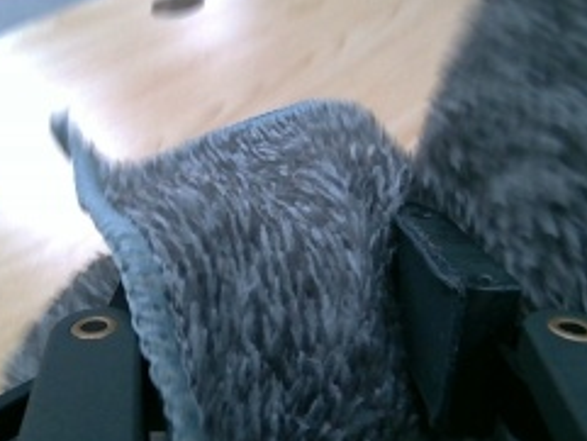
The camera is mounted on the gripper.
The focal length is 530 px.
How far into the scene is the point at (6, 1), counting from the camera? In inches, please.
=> approx. 57 in
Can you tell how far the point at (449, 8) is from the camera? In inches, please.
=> approx. 17 in
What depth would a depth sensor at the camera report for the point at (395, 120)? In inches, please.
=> approx. 13 in
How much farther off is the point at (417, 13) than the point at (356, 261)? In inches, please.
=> approx. 13 in
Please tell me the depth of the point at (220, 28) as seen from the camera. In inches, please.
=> approx. 17 in
